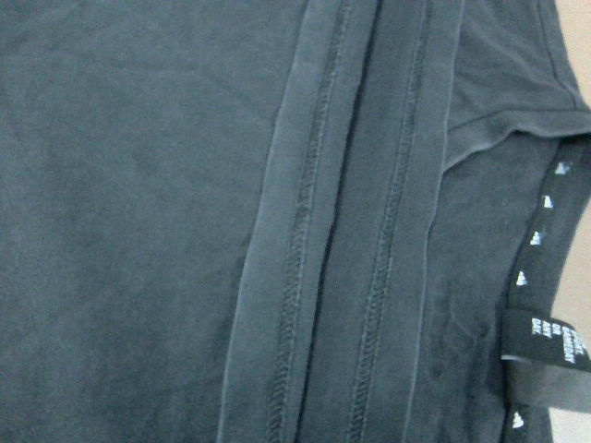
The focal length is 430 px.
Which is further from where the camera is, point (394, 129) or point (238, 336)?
point (394, 129)

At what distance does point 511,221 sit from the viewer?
0.688 ft

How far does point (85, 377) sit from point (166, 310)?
1.38 inches

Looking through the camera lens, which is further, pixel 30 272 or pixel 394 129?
pixel 394 129

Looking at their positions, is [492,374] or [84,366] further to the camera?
[492,374]

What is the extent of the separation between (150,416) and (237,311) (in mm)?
48

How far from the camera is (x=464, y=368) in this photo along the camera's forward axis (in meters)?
0.185

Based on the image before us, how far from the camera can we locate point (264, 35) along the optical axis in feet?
0.658

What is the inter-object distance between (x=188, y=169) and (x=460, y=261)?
0.421 feet

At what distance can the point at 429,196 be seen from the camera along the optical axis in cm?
19.4

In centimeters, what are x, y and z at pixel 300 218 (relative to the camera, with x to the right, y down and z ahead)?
(0.2, -0.1, 17.7)

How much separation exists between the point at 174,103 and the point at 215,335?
0.100m

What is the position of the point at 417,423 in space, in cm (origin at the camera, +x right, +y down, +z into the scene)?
(4.8, 8.1, 17.0)

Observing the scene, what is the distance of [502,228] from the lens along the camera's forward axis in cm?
20.8

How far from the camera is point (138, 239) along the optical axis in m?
0.168

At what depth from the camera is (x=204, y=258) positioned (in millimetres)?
170

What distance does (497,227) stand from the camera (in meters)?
0.207

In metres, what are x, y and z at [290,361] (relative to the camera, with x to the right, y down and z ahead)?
(-0.002, 0.054, 0.162)

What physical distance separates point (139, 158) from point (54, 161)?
0.110 ft

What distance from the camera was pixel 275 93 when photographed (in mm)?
194
